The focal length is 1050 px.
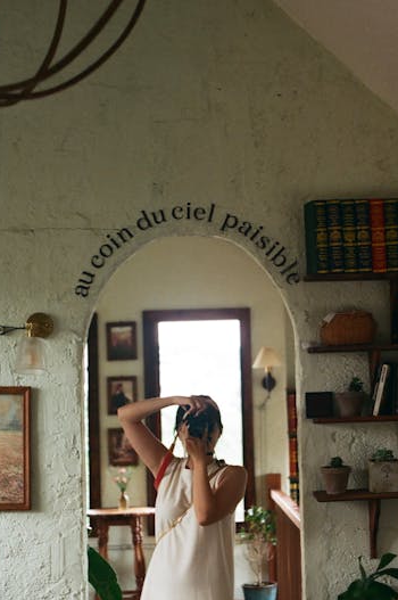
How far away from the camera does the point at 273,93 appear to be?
16.6ft

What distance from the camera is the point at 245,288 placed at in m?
8.86

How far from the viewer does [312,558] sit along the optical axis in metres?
4.89

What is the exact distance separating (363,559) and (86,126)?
243 cm

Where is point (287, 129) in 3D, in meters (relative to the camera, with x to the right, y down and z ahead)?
(0.42, -0.82, 5.03)

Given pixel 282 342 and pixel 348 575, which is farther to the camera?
pixel 282 342

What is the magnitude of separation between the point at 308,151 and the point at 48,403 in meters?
1.72

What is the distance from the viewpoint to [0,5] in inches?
200

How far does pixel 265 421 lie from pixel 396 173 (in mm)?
4079

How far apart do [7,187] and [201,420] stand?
1569mm

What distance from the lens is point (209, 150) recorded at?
501 centimetres

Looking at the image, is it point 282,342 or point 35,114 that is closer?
point 35,114

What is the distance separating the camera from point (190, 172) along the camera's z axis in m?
4.99

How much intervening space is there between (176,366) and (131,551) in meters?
1.59

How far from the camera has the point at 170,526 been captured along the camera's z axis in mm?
4179

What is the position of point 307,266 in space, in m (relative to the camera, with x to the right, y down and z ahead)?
(0.51, -0.16, 4.97)

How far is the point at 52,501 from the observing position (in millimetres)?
4867

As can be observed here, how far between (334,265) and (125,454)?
4374mm

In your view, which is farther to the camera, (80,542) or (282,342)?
(282,342)

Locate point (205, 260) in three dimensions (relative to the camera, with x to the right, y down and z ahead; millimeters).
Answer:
(53, -337, 8883)

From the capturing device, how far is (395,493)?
473 cm
